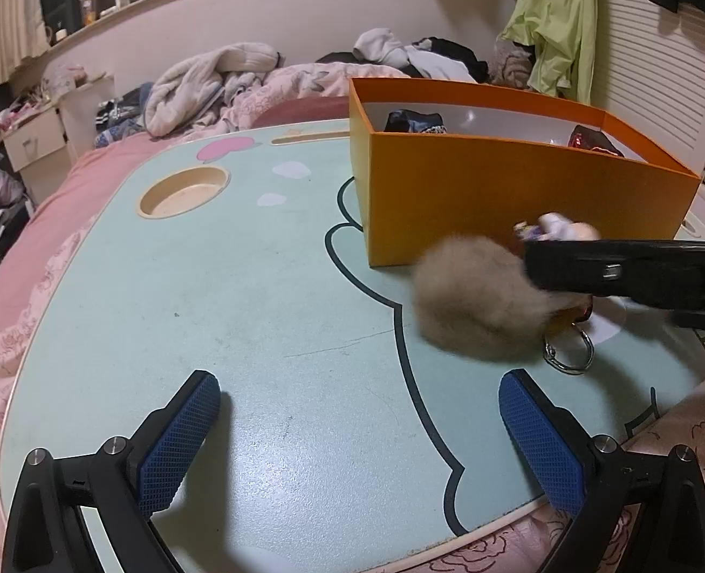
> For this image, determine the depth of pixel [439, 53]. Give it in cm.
About 93.0cm from the camera.
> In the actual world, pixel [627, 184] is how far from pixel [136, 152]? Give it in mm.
The distance is about 1134mm.
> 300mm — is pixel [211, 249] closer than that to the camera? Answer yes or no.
yes
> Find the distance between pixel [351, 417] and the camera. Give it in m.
Somewhere near 0.109m.
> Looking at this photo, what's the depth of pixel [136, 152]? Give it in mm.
It's about 816mm away.
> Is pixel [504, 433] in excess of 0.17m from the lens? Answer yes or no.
no
